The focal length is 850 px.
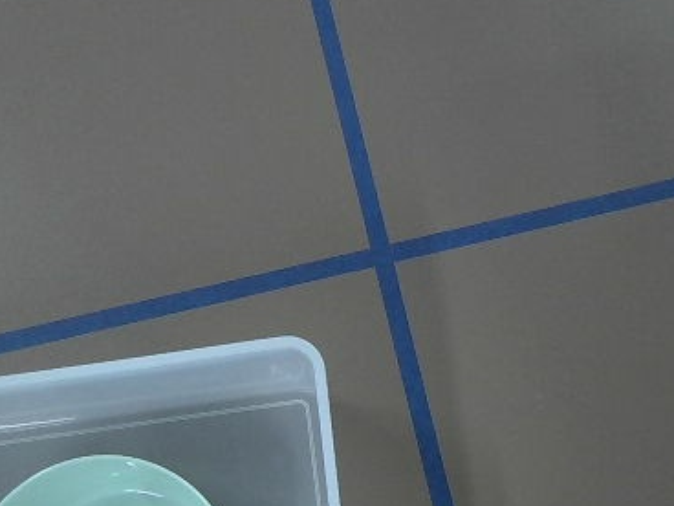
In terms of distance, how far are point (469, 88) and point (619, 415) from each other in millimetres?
187

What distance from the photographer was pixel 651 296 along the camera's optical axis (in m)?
0.42

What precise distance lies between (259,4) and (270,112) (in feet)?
0.20

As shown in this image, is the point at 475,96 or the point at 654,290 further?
the point at 475,96

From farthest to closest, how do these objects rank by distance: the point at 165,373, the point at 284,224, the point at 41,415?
the point at 284,224, the point at 41,415, the point at 165,373

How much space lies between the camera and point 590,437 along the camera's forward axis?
40.6cm

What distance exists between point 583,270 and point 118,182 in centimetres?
24.4

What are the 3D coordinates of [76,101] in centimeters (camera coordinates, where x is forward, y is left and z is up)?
(46.6, 13.6, 7.9)

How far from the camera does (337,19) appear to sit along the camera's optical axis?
0.47 metres

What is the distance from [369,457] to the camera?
0.41 meters

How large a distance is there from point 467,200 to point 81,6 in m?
0.23

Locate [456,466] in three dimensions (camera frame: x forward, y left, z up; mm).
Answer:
(407, -58, -104)

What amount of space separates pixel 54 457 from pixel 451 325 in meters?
0.20

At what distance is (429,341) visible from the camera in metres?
0.42

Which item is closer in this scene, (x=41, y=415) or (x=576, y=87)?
(x=41, y=415)

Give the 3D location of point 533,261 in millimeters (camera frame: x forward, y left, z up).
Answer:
(431, -101, -4)

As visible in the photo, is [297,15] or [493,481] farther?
[297,15]

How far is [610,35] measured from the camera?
0.46 meters

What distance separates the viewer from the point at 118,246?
44.5 cm

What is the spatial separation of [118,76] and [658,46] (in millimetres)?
289

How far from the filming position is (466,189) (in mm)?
442

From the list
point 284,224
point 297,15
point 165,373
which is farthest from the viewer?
point 297,15

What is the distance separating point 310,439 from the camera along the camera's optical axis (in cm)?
41.4
